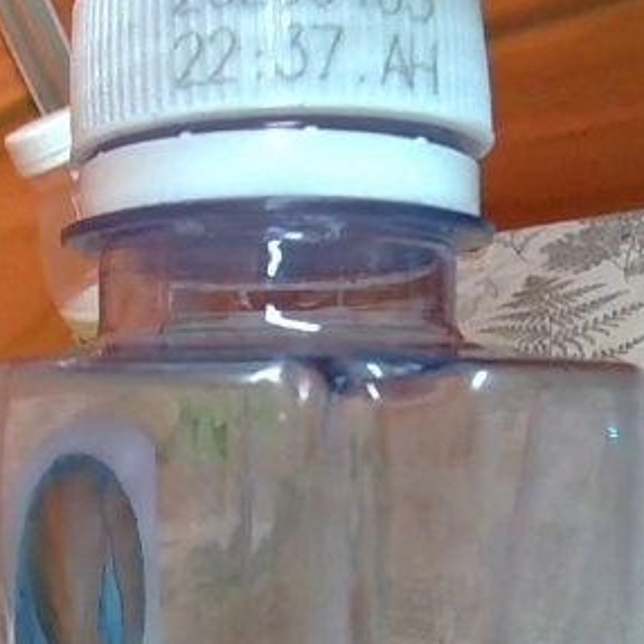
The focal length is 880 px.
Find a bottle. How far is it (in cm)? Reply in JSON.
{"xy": [287, 566], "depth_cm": 6.6}
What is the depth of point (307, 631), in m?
0.066
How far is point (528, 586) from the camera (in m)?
0.067
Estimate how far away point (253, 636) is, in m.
0.066
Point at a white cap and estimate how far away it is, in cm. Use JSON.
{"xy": [41, 145], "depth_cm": 37.1}
